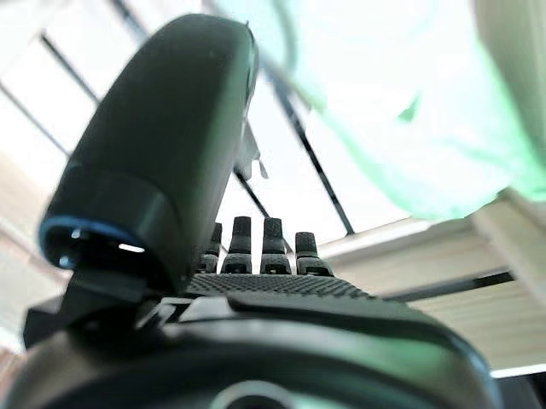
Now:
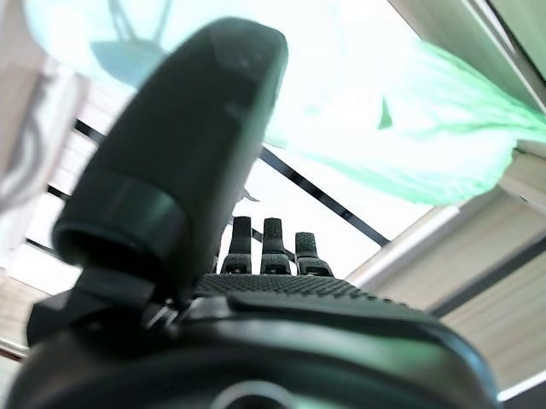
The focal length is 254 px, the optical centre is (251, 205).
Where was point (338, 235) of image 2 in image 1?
[315, 209]
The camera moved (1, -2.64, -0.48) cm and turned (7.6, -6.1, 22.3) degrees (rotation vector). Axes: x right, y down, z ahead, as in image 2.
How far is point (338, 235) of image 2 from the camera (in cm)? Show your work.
Match in image 1: (315, 209)
Lens distortion: small
With the camera's turn undone = (315, 209) rotated by (-7.6, 6.1, -22.3) degrees = (348, 212)
Shift in y = 212 - 235 = -23 px
Pixels from centre = 212 - 205 = 7 px
Depth = (focal length × move down - pixels from centre × move ahead) / shift = (254 × (-2.64) - 7 × (-0.48)) / (-23) = (-670.56 - (-3.36)) / (-23) = -667.2 / (-23) = 29.0 cm
